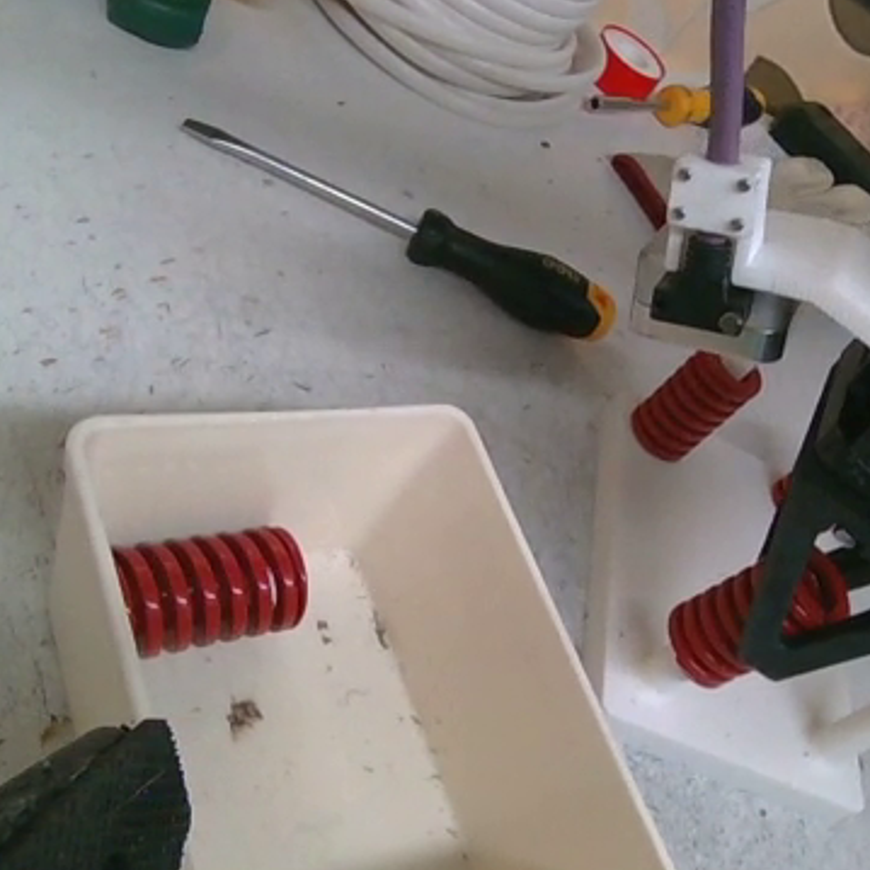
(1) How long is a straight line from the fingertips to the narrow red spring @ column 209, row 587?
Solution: ~18 centimetres.
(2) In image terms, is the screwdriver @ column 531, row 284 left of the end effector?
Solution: Yes.
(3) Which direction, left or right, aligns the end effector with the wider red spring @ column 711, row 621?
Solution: Right.
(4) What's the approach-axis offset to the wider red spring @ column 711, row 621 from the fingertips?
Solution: ~16 centimetres.
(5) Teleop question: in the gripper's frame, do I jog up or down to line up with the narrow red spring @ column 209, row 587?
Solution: Down.
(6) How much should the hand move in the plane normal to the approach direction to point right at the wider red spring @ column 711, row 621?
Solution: Right by 4 centimetres / down by 10 centimetres.
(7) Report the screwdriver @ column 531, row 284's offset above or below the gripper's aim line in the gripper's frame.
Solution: Down by 4 centimetres.
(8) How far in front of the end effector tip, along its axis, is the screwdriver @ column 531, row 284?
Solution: ~33 centimetres.
